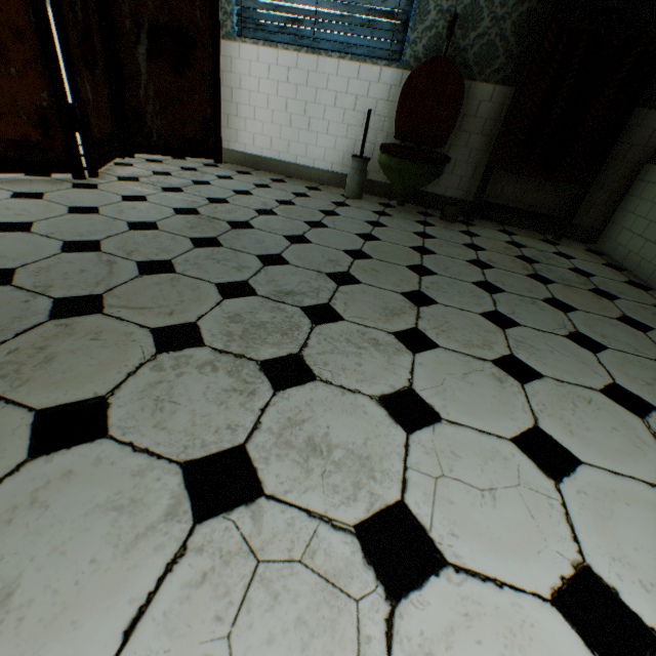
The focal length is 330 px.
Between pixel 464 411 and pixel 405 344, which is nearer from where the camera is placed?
pixel 464 411

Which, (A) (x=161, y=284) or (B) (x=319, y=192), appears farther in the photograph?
(B) (x=319, y=192)

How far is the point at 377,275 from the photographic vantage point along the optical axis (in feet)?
6.18

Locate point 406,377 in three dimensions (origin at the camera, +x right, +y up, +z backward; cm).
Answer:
(28, -18, -116)

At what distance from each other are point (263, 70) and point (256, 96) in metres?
0.25

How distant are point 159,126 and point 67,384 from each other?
3.53 m

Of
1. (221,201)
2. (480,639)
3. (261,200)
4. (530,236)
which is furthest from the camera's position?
(530,236)

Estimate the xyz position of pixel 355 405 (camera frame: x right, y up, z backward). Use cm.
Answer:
(8, -24, -101)

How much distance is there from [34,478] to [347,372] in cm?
83

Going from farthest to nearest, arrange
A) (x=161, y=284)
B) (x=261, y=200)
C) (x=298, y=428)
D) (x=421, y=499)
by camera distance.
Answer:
(x=261, y=200) → (x=161, y=284) → (x=298, y=428) → (x=421, y=499)

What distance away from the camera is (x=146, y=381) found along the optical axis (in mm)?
958

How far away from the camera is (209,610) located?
56 cm

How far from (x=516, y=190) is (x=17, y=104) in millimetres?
4147

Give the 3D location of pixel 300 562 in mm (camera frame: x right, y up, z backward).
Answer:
(-53, -458, -642)

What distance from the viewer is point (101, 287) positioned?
4.37 ft

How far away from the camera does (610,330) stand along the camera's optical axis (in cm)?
176

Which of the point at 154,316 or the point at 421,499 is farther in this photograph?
the point at 154,316

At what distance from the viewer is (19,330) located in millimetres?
1052

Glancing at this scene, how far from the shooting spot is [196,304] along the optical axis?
52.5 inches

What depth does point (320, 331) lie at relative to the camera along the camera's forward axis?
132 cm

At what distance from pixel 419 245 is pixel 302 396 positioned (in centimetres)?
186

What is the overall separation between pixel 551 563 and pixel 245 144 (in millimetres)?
4394

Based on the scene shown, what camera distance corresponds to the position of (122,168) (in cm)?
300
